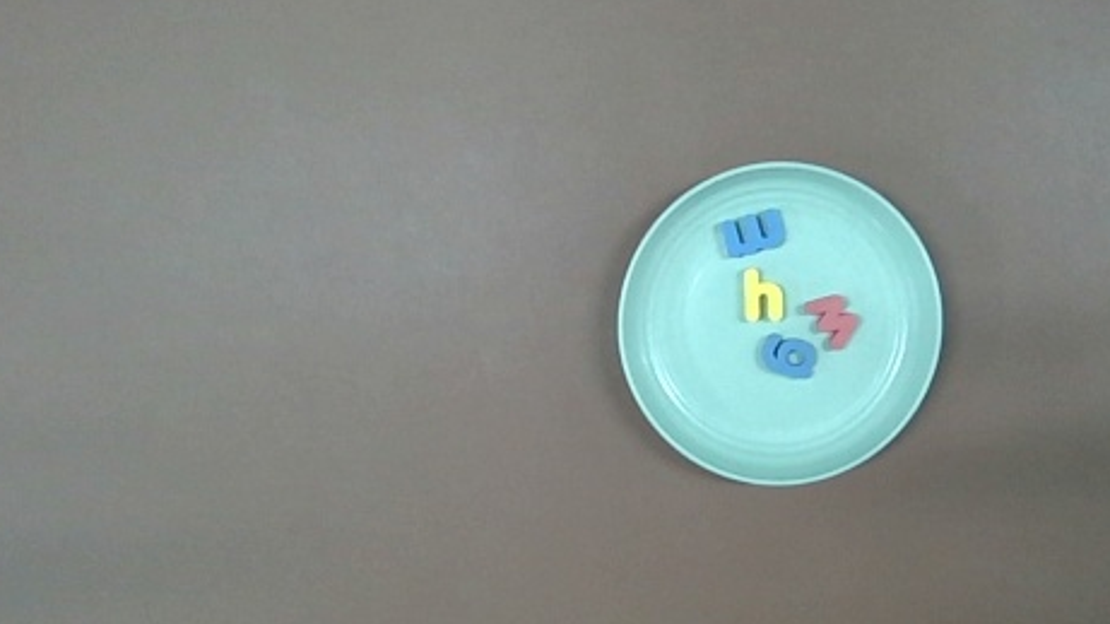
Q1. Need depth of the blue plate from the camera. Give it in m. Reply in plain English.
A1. Estimated at 0.591 m.

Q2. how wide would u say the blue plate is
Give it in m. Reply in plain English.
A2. Probably around 0.198 m.

